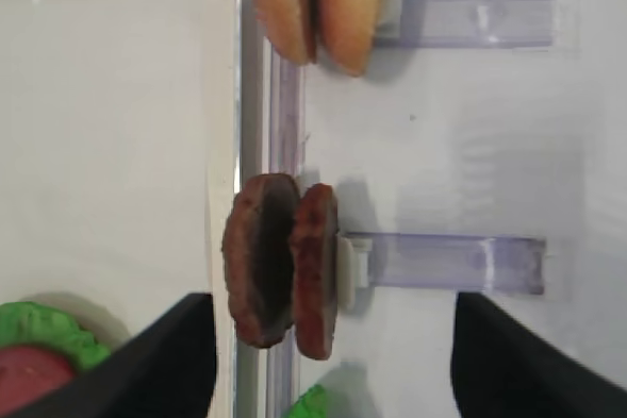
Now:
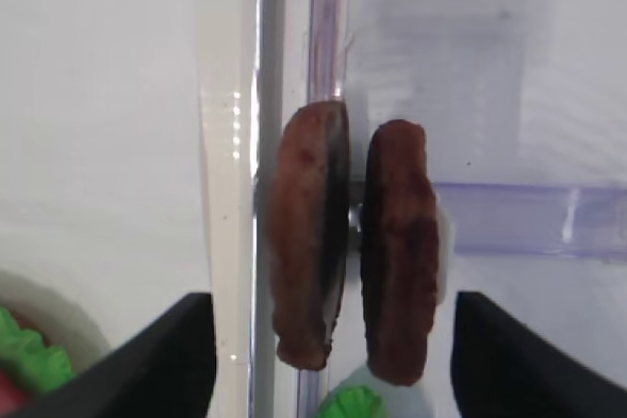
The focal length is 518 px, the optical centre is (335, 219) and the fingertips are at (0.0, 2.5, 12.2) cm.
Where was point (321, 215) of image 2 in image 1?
[255, 237]
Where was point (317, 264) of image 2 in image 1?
[251, 266]
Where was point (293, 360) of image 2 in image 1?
[243, 336]
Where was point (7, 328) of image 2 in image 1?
[71, 328]
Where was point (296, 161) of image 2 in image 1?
[241, 205]
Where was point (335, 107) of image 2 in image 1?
[278, 177]
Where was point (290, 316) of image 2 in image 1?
[236, 300]
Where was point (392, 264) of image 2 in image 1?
[295, 265]
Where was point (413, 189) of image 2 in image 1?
[310, 221]
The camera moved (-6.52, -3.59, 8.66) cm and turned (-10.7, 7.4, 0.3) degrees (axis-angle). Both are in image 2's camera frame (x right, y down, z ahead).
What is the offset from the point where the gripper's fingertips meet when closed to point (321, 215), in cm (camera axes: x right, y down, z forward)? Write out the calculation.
In image 1: (255, 237)
Lens distortion: small
With the camera's turn undone = (255, 237) rotated by (10.7, -7.4, -0.3) degrees = (183, 139)
Shift in x = 183 − 321 = -138 px
Pixels from centre = 183 − 335 = -152 px
Depth = (focal length × move right − pixels from centre × move ahead) / shift = (518 × (-6.52) − (-152) × 8.66) / (-138) = (-3377.36 − (-1316.32)) / (-138) = -2061.04 / (-138) = 14.9 cm
Right of the camera = (x − centre x) × depth / focal length = (321 − 335) × 14.9 / 518 = -0.4 cm
Down from the camera = (y − centre y) × depth / focal length = (215 − 219) × 14.9 / 518 = -0.1 cm
Offset = (right, down, depth) − fingertips = (-0.4, -0.1, 14.9) − (0.0, 2.5, 12.2) = (-0.4, -2.6, 2.7) cm
If I closed now, would that point be between the fingertips? no
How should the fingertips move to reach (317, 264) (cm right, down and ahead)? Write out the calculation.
In image 1: (251, 266)
Lens distortion: small
With the camera's turn undone = (251, 266) rotated by (10.7, -7.4, -0.3) degrees = (180, 169)
Shift in x = 180 − 317 = -137 px
Pixels from centre = 180 − 335 = -155 px
Depth = (focal length × move right − pixels from centre × move ahead) / shift = (518 × (-6.52) − (-155) × 8.66) / (-137) = (-3377.36 − (-1342.3)) / (-137) = -2035.06 / (-137) = 14.9 cm
Right of the camera = (x − centre x) × depth / focal length = (317 − 335) × 14.9 / 518 = -0.5 cm
Down from the camera = (y − centre y) × depth / focal length = (264 − 219) × 14.9 / 518 = 1.3 cm
Offset = (right, down, depth) − fingertips = (-0.5, 1.3, 14.9) − (0.0, 2.5, 12.2) = (-0.5, -1.2, 2.7) cm
If I closed now, would that point be between the fingertips? no
